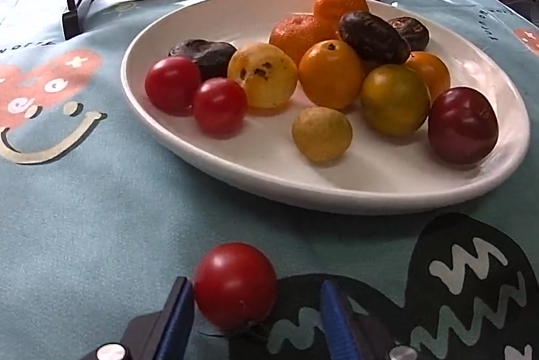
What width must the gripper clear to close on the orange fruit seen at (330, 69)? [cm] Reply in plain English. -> A gripper closing on the orange fruit seen at (330, 69) needs an opening of about 3.7 centimetres.
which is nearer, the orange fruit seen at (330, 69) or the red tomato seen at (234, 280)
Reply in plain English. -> Measured from the camera, the closer of the orange fruit seen at (330, 69) and the red tomato seen at (234, 280) is the red tomato.
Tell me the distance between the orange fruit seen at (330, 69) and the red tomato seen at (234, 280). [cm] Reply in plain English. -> In the real scene, the orange fruit seen at (330, 69) and the red tomato seen at (234, 280) are separated by 12.6 centimetres, point to point.
